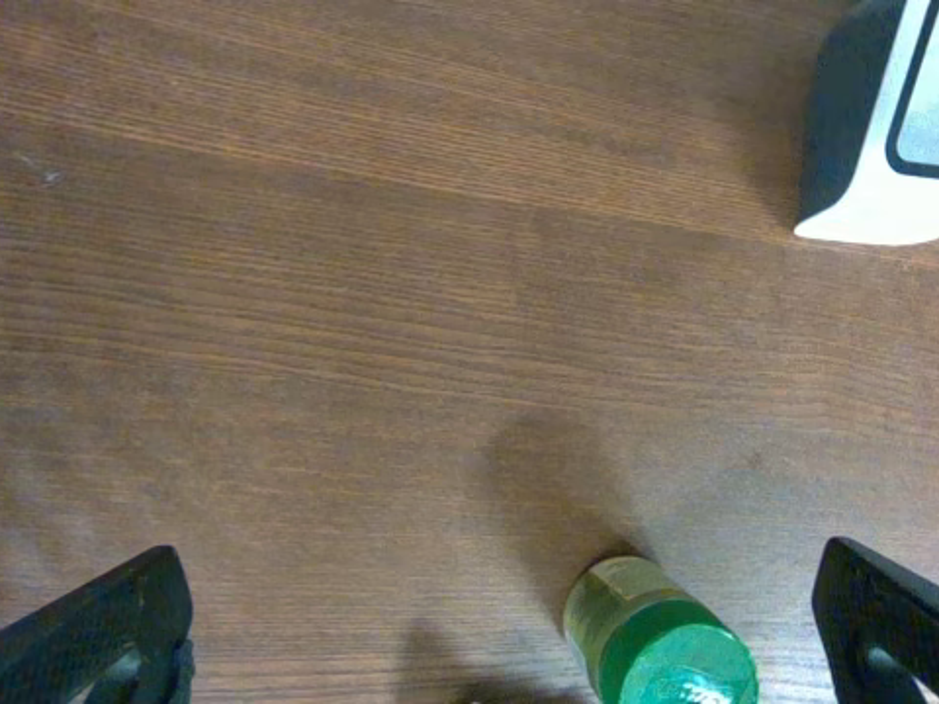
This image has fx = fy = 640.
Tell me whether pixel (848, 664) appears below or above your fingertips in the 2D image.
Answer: below
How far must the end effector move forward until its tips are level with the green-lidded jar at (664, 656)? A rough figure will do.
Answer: 0.12 m
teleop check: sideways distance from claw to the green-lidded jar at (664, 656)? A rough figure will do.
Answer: 0.07 m to the right
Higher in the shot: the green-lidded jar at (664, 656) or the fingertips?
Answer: the fingertips
